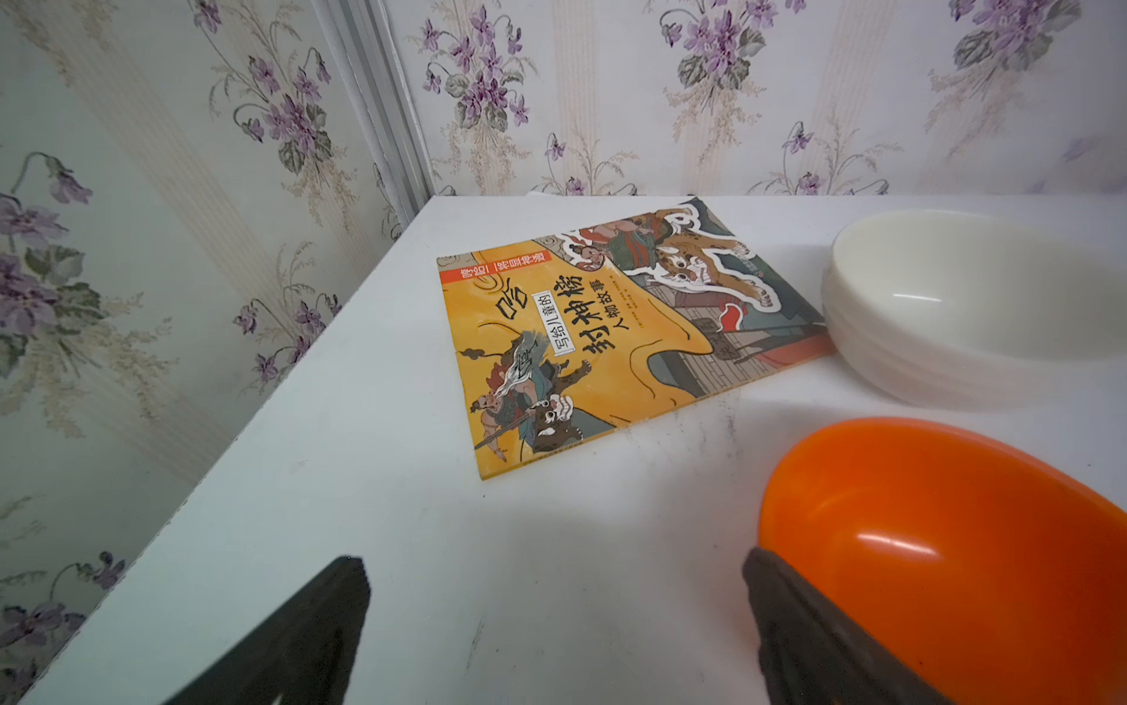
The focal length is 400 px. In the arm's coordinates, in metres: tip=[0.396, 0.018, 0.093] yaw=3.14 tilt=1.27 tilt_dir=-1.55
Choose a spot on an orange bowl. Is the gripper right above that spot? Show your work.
Orange bowl: at (960, 547)
Going straight down, the gripper lands at: (575, 653)
Gap right in the picture ≈ 0.138 m
Gap up in the picture ≈ 0.020 m
Picture right, in the arm's axes = (cos(yaw), sin(yaw)) = (cos(3.14), sin(3.14)) = (-1.000, 0.002)
Picture up, in the arm's axes = (-sin(yaw), cos(yaw)) = (-0.002, -1.000)
Move = gap right × picture right + gap up × picture up = 0.138 × (-1.000, 0.002) + 0.020 × (-0.002, -1.000) = (-0.138, -0.020) m
New position = tip + move = (0.396, 0.018) + (-0.138, -0.020) = (0.258, -0.002) m
Distance to move = √((-0.138)² + (-0.020)²) = 0.139 m
Lined up (within 0.02 m)? 0.139 ≥ 0.02, so no
